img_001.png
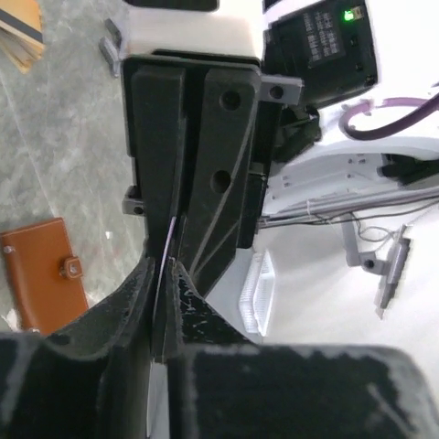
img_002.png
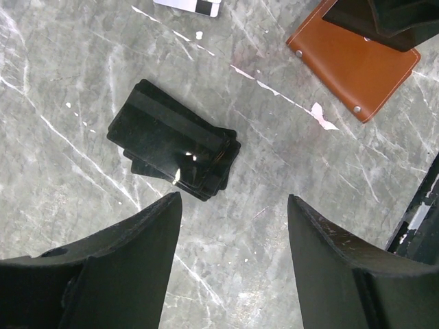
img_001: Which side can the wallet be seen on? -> left
